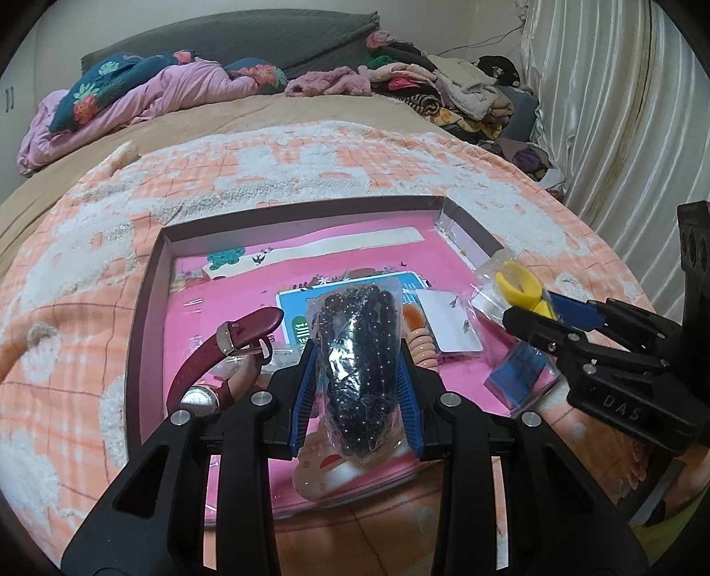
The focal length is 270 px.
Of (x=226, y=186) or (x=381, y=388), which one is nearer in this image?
(x=381, y=388)

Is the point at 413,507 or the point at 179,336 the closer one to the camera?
the point at 413,507

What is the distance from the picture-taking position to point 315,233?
0.861 feet

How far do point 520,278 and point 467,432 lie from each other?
12.4 cm

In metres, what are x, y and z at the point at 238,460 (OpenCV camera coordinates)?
(-0.028, 0.043, 0.051)

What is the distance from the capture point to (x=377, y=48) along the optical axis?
4.140 ft

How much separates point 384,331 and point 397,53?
1823mm

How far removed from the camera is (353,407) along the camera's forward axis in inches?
3.45

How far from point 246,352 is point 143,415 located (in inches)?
3.36

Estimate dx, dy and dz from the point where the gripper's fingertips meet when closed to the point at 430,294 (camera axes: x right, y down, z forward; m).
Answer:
(0.063, -0.025, 0.087)

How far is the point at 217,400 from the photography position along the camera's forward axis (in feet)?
0.44

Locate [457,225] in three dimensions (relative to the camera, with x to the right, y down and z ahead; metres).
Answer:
(0.115, -0.063, 0.285)

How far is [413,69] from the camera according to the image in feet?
3.82

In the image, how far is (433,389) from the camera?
3.29 inches

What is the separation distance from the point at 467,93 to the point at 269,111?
1192mm

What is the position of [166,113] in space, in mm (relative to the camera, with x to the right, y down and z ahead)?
(-838, -753, 823)

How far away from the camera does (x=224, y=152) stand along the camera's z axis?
0.42 m

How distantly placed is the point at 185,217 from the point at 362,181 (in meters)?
0.25

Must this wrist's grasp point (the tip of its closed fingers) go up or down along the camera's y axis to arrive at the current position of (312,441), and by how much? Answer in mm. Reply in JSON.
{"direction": "down", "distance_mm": 41}

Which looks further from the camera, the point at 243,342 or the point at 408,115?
the point at 408,115

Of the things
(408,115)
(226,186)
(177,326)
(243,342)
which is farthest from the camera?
(408,115)

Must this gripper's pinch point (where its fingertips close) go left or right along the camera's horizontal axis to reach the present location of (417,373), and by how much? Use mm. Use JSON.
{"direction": "right", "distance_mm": 22}

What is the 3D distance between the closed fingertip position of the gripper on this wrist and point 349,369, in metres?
0.04

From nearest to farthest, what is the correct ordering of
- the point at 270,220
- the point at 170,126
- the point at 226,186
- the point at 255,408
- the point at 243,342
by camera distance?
the point at 255,408 → the point at 243,342 → the point at 270,220 → the point at 226,186 → the point at 170,126

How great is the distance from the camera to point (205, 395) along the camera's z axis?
133 mm

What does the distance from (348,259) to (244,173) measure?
24.4 cm

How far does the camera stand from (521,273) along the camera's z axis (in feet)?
0.50
